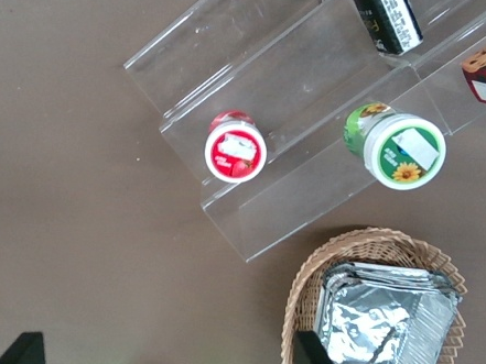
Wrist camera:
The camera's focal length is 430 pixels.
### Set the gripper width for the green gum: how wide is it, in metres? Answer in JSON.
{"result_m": 0.053}

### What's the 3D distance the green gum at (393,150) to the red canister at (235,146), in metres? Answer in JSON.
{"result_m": 0.134}

